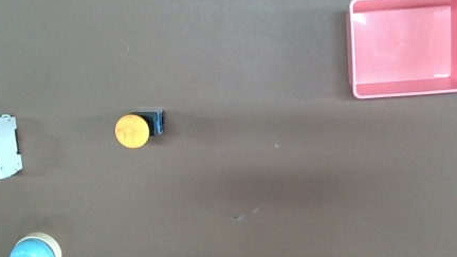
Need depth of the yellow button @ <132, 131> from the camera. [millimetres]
Estimated at 462 millimetres.
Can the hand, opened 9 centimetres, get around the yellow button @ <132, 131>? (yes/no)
yes
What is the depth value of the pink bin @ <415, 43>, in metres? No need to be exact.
The pink bin @ <415, 43> sits about 0.51 metres away.
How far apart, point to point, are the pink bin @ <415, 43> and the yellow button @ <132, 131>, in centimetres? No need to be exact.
Roughly 36 centimetres.
